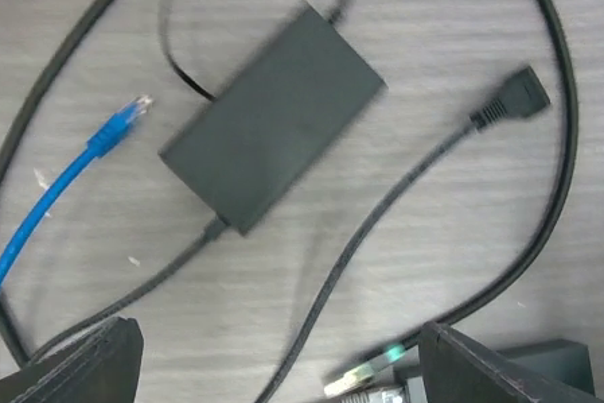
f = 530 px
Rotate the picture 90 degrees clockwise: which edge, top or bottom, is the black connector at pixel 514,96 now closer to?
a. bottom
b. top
a.

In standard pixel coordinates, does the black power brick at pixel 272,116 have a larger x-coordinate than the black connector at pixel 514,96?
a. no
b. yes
a.

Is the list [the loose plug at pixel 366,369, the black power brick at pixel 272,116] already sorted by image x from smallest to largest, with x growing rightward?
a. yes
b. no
b.

